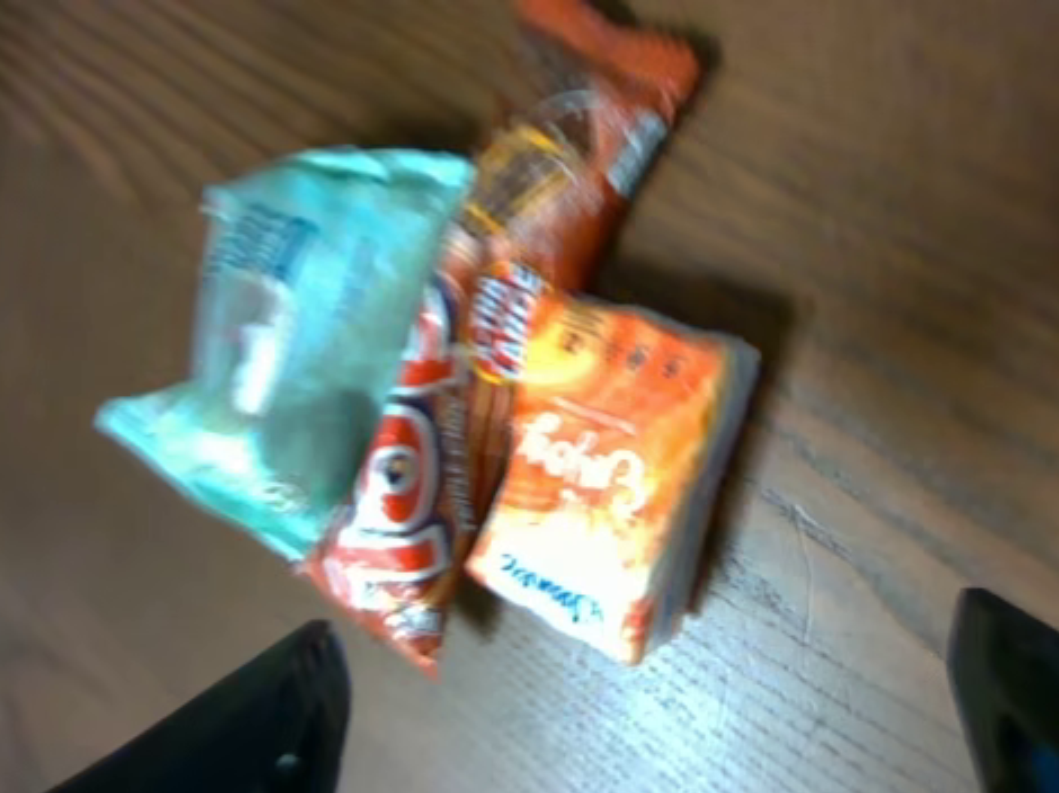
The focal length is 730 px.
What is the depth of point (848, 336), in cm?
16.4
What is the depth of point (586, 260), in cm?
17.9
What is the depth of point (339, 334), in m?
0.184
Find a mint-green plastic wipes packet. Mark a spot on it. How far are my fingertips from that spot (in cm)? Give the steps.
Where the fingertips would meet: pixel (627, 671), depth ≈ 9.5 cm
Mint-green plastic wipes packet: pixel (327, 226), depth ≈ 18.2 cm
Ahead = object depth − fingertip depth = 18.2 − 9.5 = 8.7 cm
Right of the fingertips ≈ -7.5 cm
Down from the fingertips ≈ -7.9 cm
Distance = √(ahead² + right² + down²) = √(8.7² + (-7.5)² + (-7.9)²) = 13.9 cm
